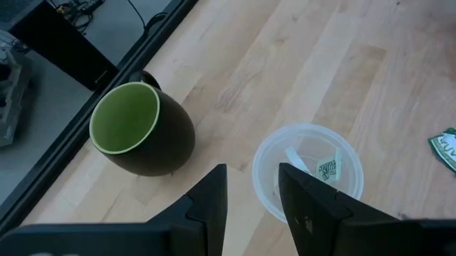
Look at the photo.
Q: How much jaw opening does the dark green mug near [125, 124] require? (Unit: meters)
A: I'd say 0.118 m.
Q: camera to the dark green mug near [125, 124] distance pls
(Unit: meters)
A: Around 0.276 m.
